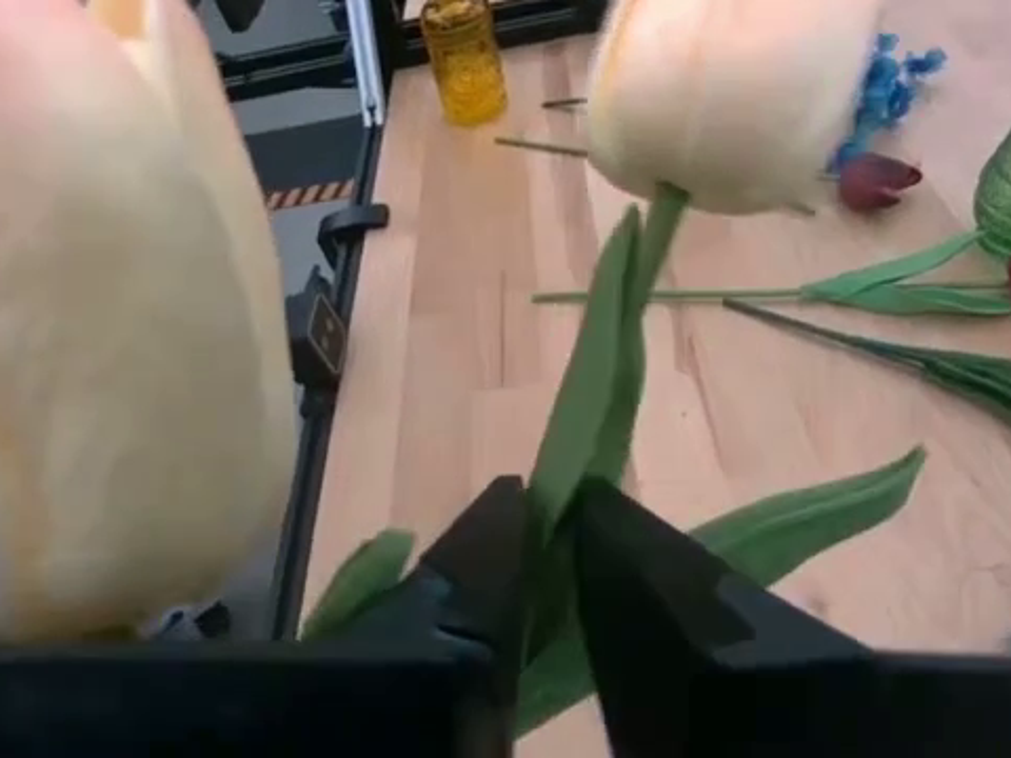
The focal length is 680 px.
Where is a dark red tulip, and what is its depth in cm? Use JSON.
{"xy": [877, 175], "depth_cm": 45.0}
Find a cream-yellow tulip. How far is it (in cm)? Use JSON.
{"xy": [53, 386], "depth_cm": 5.5}
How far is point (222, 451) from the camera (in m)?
0.06
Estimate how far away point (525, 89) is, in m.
0.67
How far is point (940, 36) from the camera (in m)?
0.59
